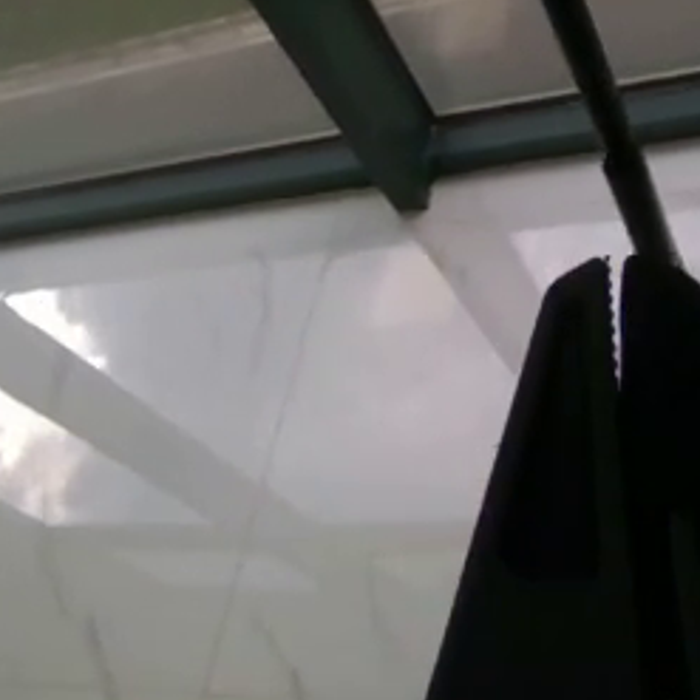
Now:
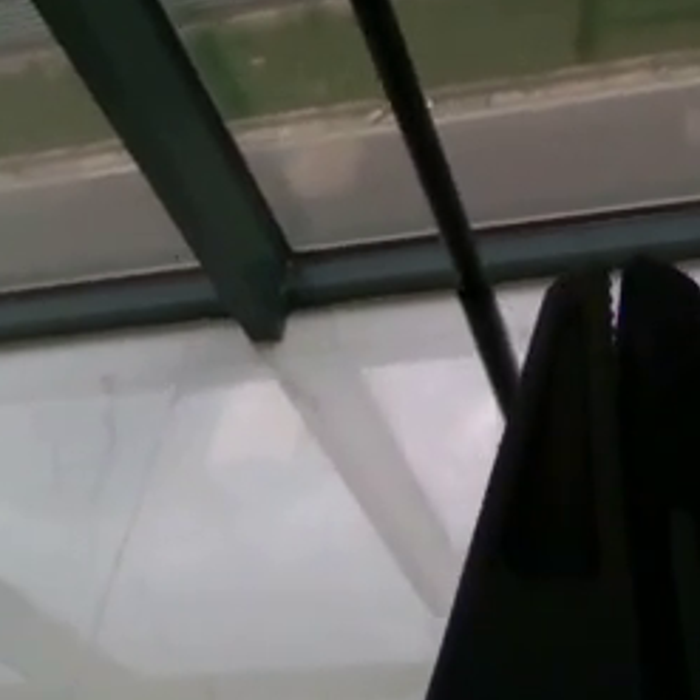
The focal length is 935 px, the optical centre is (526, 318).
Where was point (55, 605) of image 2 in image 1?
[225, 466]
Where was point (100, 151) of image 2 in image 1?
[253, 19]
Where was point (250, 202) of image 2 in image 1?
[392, 63]
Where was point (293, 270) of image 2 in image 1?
[436, 136]
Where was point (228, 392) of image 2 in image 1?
[375, 262]
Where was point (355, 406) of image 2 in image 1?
[504, 275]
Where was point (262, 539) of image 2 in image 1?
[414, 409]
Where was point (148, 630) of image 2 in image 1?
[310, 494]
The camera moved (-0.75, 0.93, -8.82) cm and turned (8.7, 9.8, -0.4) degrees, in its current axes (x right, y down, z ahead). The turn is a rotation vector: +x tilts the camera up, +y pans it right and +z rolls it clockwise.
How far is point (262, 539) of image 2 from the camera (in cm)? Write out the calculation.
Same point in image 1: (414, 409)
Lens distortion: small
Corrected for the turn = (414, 409) rotated by (-8.7, -9.8, 0.4) degrees = (240, 561)
Shift in x = 240 - 262 = -22 px
Pixels from centre = 240 - 526 = -286 px
Depth = (focal length * move right - pixels from centre * move ahead) / shift = (935 * (-0.75) - (-286) * (-8.82)) / (-22) = (-701.25 - 2522.52) / (-22) = -3223.77 / (-22) = 146.5 cm
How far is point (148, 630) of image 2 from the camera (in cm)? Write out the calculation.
Same point in image 1: (310, 494)
Lens distortion: small
Corrected for the turn = (310, 494) rotated by (-8.7, -9.8, 0.4) degrees = (117, 660)
Shift in x = 117 - 148 = -31 px
Pixels from centre = 117 - 526 = -409 px
Depth = (focal length * move right - pixels from centre * move ahead) / shift = (935 * (-0.75) - (-409) * (-8.82)) / (-31) = (-701.25 - 3607.38) / (-31) = -4308.63 / (-31) = 139.0 cm
